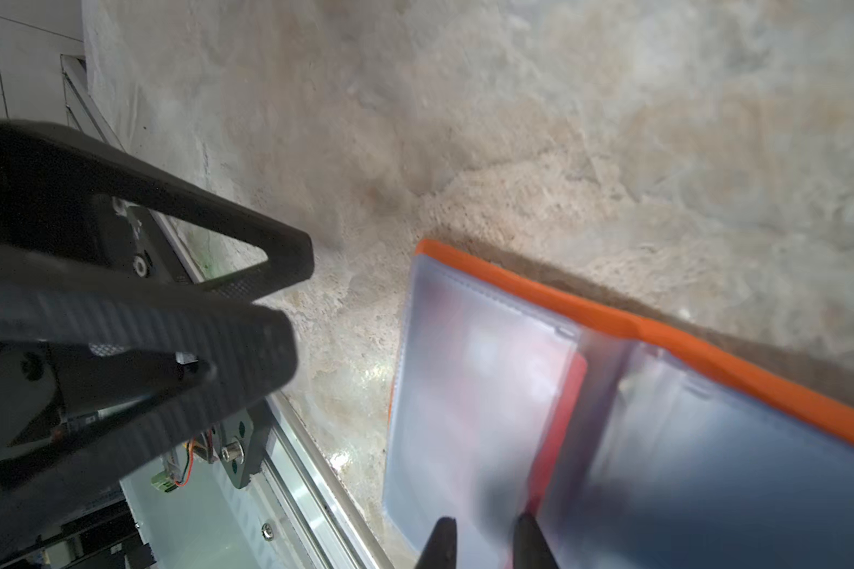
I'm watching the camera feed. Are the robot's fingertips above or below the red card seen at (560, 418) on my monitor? below
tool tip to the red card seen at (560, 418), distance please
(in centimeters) 3.8 cm
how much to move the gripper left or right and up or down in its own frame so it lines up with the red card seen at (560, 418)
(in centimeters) 2.0 cm right / 3.1 cm up
